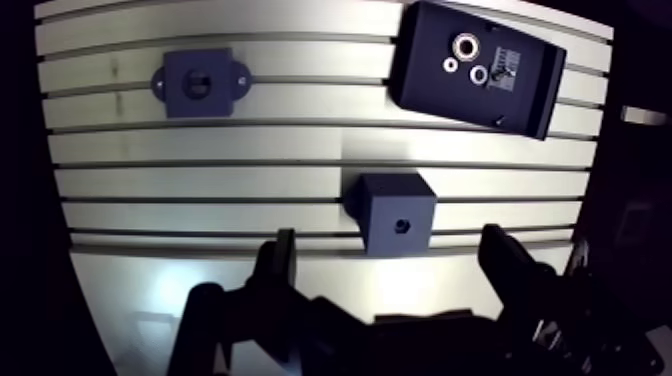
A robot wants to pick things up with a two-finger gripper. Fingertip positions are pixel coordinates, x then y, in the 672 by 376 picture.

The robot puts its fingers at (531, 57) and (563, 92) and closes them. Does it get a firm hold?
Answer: Yes

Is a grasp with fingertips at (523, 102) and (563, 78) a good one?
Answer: Yes

